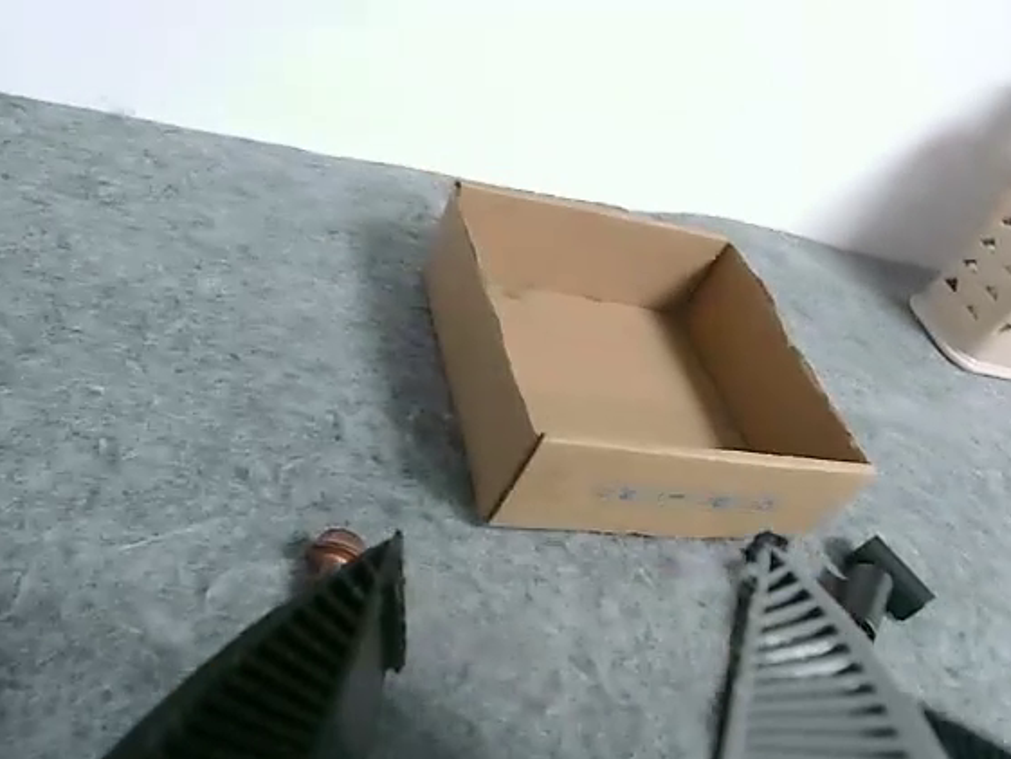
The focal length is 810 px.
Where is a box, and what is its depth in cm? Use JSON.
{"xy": [692, 489], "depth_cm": 29.9}
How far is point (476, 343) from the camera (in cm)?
31.6
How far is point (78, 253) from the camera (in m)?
0.326
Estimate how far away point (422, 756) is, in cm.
24.1
